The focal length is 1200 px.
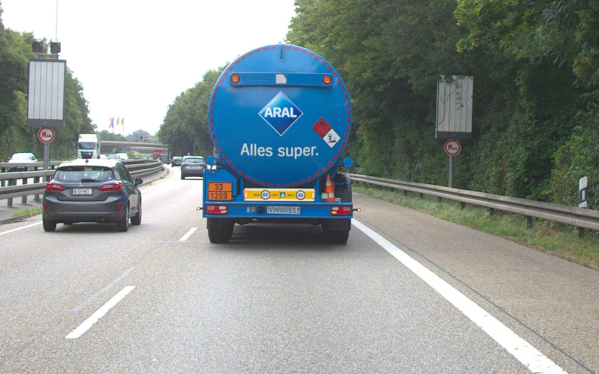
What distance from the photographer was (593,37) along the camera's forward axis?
22250mm

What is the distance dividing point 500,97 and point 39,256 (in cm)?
2667

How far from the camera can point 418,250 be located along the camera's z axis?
65.6 feet

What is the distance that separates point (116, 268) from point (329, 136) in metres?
4.37

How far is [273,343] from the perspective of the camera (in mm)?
9884

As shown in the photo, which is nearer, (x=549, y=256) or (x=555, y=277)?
(x=555, y=277)

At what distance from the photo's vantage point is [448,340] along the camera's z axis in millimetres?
10149

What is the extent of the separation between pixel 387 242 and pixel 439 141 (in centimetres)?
3008

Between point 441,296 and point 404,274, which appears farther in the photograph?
point 404,274

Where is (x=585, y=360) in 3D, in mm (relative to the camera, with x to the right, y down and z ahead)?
(2187, 1319, 9191)

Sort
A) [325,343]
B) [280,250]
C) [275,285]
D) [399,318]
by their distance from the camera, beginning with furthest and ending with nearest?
[280,250], [275,285], [399,318], [325,343]

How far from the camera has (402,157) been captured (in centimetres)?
6534

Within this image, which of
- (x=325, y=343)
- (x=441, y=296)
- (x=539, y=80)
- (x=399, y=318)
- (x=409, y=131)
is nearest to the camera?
(x=325, y=343)

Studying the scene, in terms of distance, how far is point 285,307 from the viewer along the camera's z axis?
1237 cm

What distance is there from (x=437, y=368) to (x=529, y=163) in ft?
90.8

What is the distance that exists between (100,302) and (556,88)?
25771mm

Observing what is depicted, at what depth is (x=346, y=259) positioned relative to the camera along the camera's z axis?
18.2 meters

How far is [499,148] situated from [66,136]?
1525 centimetres

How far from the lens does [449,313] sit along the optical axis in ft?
39.2

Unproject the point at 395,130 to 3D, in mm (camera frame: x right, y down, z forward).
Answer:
(5402, -3140, 67267)

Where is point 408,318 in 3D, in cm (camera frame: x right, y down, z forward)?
(105, 126, 1157)

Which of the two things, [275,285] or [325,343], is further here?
[275,285]

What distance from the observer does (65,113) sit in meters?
42.5
